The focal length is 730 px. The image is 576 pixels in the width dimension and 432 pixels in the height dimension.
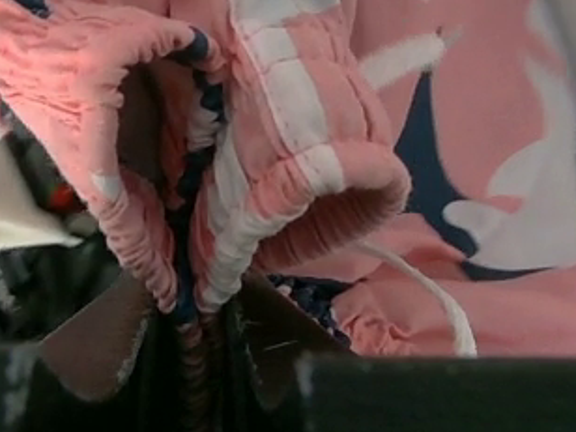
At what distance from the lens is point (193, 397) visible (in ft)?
0.325

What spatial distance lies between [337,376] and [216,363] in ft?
0.141

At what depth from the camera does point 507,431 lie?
0.034m

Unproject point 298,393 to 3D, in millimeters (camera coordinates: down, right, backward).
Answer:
(8, 0, -35)

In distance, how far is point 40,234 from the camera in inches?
9.65

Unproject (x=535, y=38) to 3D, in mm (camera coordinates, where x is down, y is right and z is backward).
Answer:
(-58, 81, -248)

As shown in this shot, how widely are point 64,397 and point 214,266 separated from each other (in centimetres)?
6.3

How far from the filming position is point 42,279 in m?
0.279

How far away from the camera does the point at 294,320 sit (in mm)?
90

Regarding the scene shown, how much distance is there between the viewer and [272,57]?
3.97 inches

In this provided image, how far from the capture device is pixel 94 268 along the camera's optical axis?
27.1 centimetres

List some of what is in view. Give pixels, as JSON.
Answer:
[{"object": "white drawstring", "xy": [457, 320]}]

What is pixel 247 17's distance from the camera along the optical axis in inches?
3.95
